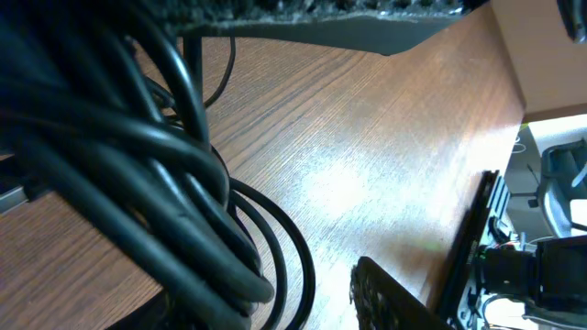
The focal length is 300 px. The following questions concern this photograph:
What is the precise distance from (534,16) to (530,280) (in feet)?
1.99

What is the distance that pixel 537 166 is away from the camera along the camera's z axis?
2038mm

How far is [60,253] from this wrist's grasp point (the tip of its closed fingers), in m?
0.15

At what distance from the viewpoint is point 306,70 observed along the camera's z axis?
301mm

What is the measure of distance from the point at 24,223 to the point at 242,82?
173 mm

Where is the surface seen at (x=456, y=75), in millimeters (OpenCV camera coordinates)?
(283, -157, 516)

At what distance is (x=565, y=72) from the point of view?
25.96 inches

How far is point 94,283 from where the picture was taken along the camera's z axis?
0.581ft

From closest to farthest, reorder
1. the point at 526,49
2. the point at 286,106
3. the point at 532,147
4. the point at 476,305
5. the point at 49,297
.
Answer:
the point at 49,297 < the point at 286,106 < the point at 476,305 < the point at 526,49 < the point at 532,147

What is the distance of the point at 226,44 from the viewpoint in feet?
0.82

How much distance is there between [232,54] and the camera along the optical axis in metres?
0.25

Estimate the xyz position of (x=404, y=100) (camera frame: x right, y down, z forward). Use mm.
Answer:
(150, -89, 405)

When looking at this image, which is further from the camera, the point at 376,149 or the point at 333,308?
the point at 376,149

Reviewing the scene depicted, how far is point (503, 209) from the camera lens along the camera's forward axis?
20.39 inches

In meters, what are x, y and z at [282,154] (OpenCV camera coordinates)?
(-0.011, -0.010, 0.271)

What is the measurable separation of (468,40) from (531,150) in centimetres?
199.9

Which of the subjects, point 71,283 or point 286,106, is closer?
point 71,283

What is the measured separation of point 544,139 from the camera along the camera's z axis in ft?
6.67

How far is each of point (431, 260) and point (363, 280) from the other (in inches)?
14.48

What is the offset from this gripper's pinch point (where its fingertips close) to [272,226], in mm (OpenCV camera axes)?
(-17, 19, 162)

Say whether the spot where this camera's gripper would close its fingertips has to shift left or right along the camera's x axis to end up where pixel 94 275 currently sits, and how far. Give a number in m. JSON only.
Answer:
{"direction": "left", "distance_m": 0.119}

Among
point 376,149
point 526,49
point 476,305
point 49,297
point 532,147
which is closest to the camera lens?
point 49,297

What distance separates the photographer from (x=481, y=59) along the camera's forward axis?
60.0 cm

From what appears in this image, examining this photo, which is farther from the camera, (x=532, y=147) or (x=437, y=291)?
(x=532, y=147)

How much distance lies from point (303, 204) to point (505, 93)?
25.08 inches

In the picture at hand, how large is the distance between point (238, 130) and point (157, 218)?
7.95 inches

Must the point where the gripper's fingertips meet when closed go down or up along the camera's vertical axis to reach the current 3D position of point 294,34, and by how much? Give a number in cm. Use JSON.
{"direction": "up", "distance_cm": 5.7}
